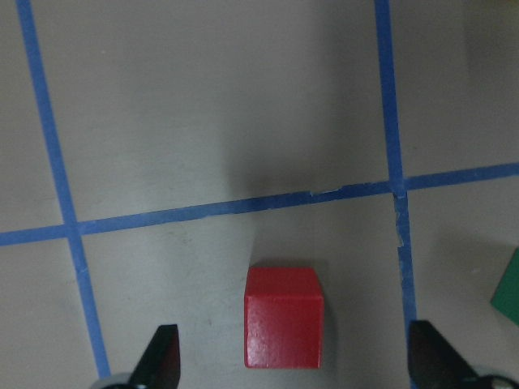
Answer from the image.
The left-right offset of the green cube with respect to the end effector is 162 millimeters to the right.
The along-axis distance from the fingertips to the red block works out to 72 millimeters.
